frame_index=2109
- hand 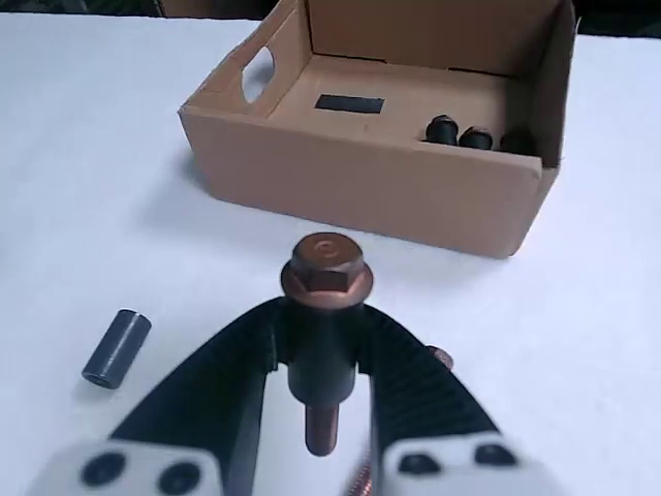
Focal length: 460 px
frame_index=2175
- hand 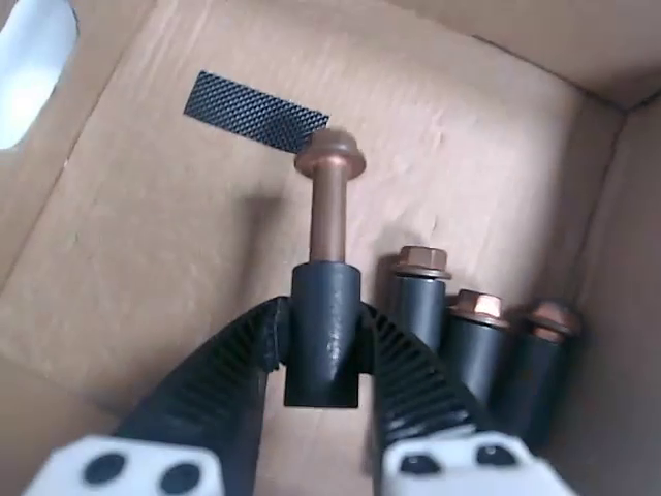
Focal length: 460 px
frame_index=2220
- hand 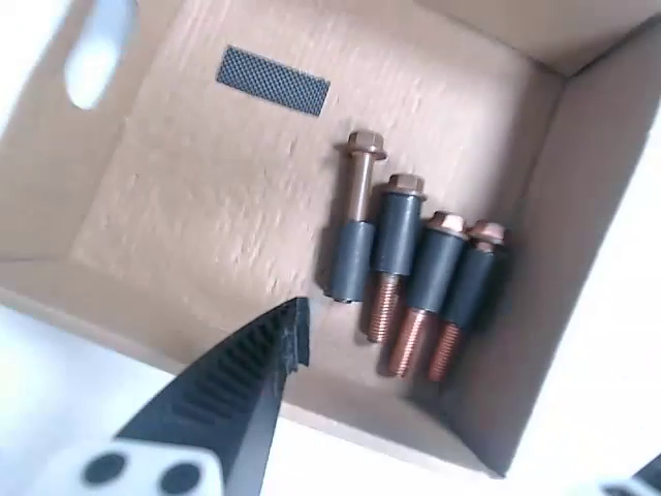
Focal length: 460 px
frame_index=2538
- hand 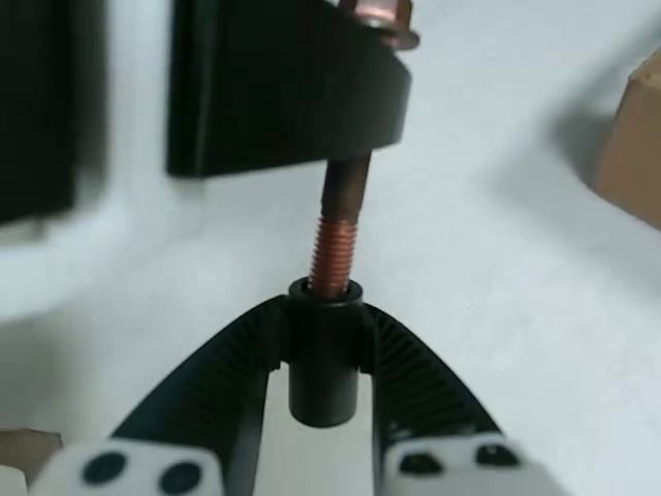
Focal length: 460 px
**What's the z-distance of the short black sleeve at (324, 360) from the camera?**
Estimated at 12.2 centimetres.

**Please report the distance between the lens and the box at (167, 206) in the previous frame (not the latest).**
Its depth is about 20.6 centimetres.

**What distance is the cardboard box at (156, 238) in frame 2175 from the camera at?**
It's about 16.2 centimetres away.

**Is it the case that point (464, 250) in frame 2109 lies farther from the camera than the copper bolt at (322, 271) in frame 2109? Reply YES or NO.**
YES.

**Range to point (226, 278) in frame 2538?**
Roughly 23.2 centimetres from the viewpoint.

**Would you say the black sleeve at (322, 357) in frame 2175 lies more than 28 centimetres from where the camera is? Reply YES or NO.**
NO.

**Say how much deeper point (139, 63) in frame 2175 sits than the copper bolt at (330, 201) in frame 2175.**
It's 3.5 centimetres deeper.

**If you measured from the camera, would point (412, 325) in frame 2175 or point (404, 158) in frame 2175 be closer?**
Point (412, 325) in frame 2175 is closer.

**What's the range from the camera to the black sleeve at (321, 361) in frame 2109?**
Its depth is about 12.1 centimetres.

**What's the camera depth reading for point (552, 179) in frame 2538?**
Depth: 23.6 centimetres.

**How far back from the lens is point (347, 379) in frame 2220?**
The depth is 20.4 centimetres.

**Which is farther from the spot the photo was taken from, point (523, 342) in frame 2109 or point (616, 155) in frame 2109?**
That would be point (616, 155) in frame 2109.

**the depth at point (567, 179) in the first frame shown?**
28.4 centimetres, roughly.

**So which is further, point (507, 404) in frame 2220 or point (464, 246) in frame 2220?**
Point (464, 246) in frame 2220 sits farther back.

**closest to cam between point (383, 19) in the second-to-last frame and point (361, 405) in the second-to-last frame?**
Point (361, 405) in the second-to-last frame, it seems.

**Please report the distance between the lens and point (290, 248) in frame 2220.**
Roughly 21.0 centimetres.

